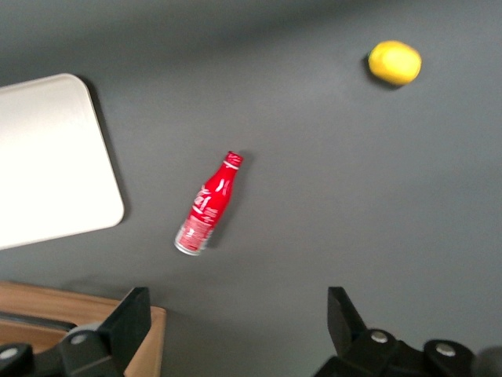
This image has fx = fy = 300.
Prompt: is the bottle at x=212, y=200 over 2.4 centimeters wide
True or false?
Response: True

